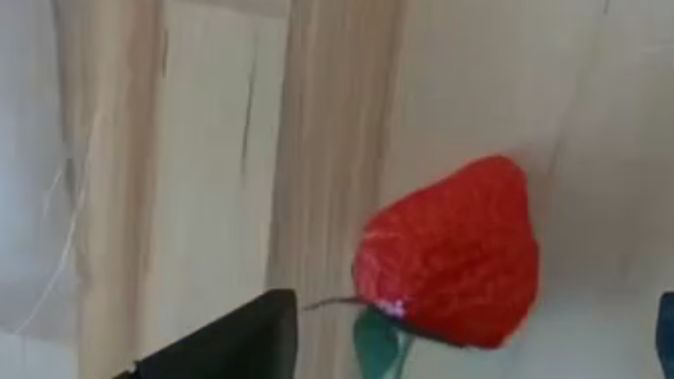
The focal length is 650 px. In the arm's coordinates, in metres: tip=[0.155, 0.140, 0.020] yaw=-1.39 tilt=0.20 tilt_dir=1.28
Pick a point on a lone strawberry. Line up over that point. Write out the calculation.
Lone strawberry: pixel (454, 257)
Where the gripper would land: (480, 317)
Offset right in the picture ≈ -0.004 m
Offset up in the picture ≈ 0.010 m
Picture right, in the arm's axes = (cos(yaw), sin(yaw)) = (cos(-1.39), sin(-1.39)) = (0.180, -0.984)
Picture up, in the arm's axes = (-sin(yaw), cos(yaw)) = (0.984, 0.180)
Move = offset right × picture right + offset up × picture up = -0.004 × (0.180, -0.984) + 0.010 × (0.984, 0.180) = (0.009, 0.006) m
Goal = tip + move = (0.155, 0.140) + (0.009, 0.006) = (0.164, 0.146) m
Length of the move = √(0.009² + 0.006²) = 0.011 m
Already lined up (within 0.02 m)? 0.011 < 0.02, so yes
